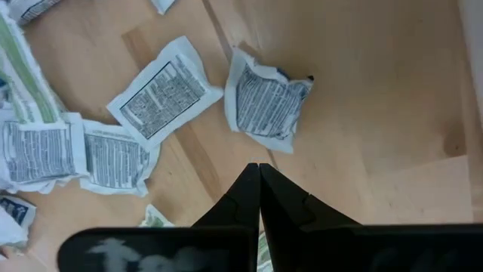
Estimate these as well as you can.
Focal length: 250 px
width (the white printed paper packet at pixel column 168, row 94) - 3.2 centimeters
